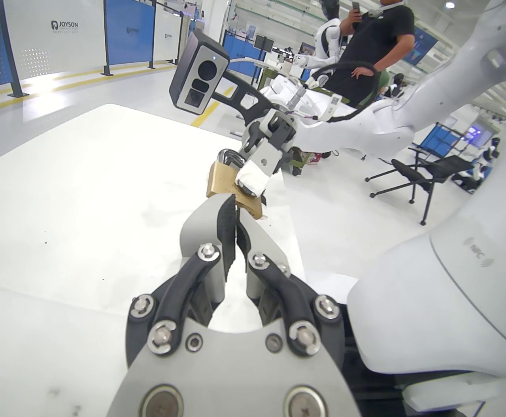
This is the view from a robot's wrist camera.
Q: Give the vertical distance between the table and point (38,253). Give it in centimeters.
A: 0.0cm
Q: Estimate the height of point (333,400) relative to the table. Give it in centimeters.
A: 19.9cm
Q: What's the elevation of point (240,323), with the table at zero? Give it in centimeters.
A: 0.0cm
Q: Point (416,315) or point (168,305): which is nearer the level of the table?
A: Point (416,315)
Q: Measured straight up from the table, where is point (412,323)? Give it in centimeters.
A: 7.1cm
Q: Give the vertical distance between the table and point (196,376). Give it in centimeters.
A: 18.8cm
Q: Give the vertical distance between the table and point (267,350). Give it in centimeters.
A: 19.2cm
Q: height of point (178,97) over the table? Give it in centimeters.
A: 19.9cm
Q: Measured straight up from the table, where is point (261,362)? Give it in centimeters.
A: 19.2cm
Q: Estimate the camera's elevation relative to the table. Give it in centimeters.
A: 25.7cm
